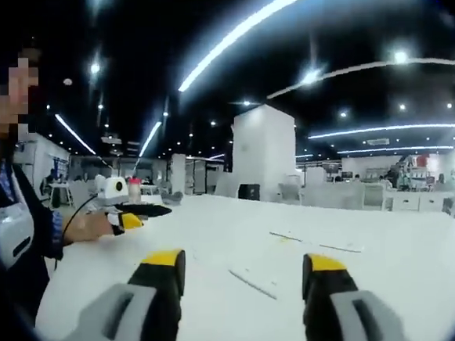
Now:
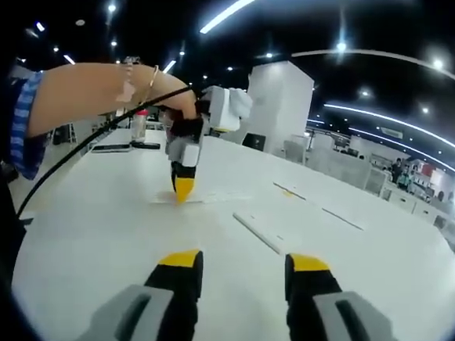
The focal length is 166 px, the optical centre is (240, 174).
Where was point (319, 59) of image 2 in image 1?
[293, 94]
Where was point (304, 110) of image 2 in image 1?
[290, 149]
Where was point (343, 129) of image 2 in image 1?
[332, 155]
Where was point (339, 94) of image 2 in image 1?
[320, 123]
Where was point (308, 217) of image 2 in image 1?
[300, 264]
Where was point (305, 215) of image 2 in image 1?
[297, 263]
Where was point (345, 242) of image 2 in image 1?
hidden
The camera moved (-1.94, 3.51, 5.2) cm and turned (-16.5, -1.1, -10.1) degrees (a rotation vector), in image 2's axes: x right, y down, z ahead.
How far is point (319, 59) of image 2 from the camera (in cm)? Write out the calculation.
Same point in image 1: (293, 94)
Lens distortion: too large to triangulate
Depth: about 232.2 cm
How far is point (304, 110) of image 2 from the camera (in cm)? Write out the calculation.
Same point in image 1: (290, 149)
Lens distortion: too large to triangulate
Depth: about 285.9 cm
